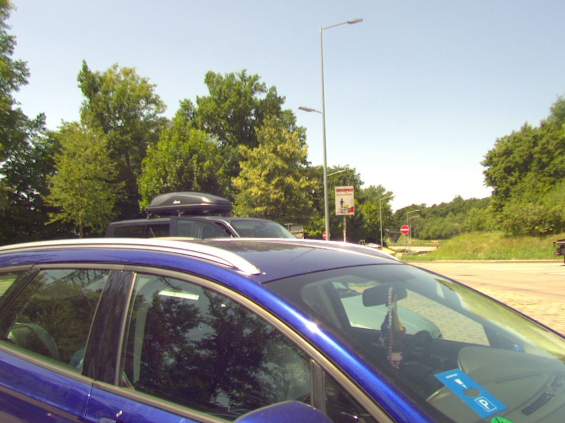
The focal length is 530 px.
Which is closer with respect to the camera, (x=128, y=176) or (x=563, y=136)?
(x=563, y=136)

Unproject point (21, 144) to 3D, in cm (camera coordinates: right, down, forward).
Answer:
(-1987, -499, 3948)

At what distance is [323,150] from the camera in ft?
90.8

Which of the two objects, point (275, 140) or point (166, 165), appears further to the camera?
point (166, 165)

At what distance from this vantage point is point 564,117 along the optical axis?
5155cm

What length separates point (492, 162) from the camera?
5090cm

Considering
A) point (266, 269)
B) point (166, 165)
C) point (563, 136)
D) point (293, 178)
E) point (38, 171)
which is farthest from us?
point (563, 136)

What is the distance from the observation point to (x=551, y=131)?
5093cm

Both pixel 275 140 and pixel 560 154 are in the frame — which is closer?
pixel 275 140

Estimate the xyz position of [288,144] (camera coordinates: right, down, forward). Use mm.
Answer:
(229, -2980, 24612)

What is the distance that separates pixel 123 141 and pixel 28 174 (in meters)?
7.92

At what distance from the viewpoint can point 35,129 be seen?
41.9m

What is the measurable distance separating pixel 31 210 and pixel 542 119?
45.6 metres

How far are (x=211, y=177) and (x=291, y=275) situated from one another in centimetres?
3288

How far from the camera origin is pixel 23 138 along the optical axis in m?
39.6

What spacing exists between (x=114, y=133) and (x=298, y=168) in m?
25.3

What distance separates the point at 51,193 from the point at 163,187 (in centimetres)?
678

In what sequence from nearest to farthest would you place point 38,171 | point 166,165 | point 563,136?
point 166,165 → point 38,171 → point 563,136

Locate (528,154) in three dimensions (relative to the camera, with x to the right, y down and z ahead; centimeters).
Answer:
(2097, -468, 4771)

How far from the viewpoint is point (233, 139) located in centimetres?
7098

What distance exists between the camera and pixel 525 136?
163 ft

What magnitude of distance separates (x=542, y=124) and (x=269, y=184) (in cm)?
3649

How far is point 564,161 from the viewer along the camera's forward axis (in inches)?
1914
